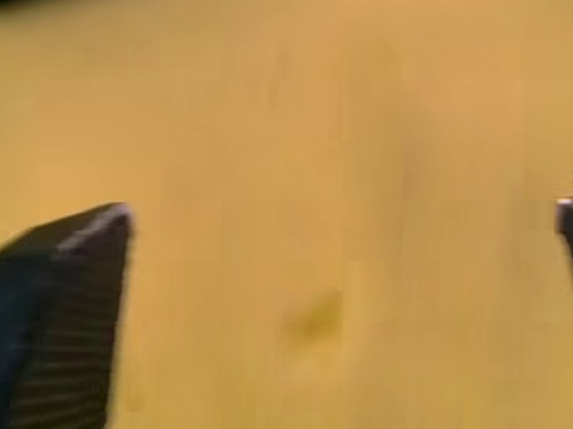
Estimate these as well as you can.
Looking at the point at 307,74 and the point at 265,424, the camera sits closer to the point at 265,424.
Checking the point at 120,267 against the point at 320,316, the one with less depth is the point at 120,267.
The distance from the camera to the point at 267,206 is 18.0 cm.
Out of the point at 331,246 and the point at 19,377, closest to the camera is the point at 19,377.
The distance from the point at 320,316 to the point at 19,377 is 10.5 cm.
Between the point at 120,267 and the point at 331,246, the distance is 8.0 cm.
